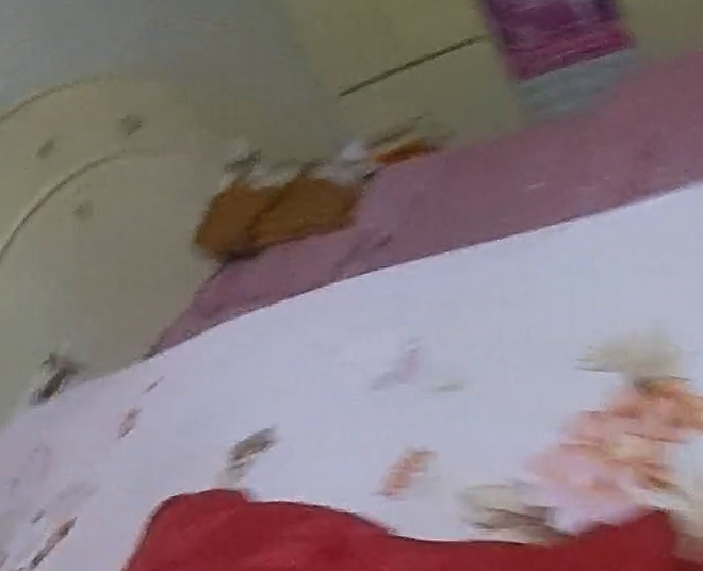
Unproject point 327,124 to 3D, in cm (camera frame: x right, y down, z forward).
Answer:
(-9.2, -53.6, 260.9)

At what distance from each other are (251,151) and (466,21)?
0.807 metres

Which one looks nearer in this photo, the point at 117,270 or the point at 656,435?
the point at 656,435

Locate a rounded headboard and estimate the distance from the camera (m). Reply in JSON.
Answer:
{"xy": [18, 258], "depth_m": 1.480}

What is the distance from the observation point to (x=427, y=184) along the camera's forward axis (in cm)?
196.9

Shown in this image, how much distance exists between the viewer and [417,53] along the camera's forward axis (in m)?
2.528

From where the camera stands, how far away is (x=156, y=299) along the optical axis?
69.17 inches

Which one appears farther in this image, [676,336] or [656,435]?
[676,336]

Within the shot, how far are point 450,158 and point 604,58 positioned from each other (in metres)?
0.672

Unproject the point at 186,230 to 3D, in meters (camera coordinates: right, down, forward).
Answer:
(-0.397, -0.143, 1.901)

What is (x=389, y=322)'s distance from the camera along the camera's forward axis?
0.570 metres

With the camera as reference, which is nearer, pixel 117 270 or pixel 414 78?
pixel 117 270

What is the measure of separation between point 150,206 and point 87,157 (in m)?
0.200

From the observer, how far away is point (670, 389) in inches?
13.87

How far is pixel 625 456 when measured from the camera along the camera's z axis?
331 millimetres

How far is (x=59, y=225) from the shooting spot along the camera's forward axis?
5.205ft

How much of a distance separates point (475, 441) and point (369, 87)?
2.363 metres

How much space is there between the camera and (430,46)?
98.66 inches
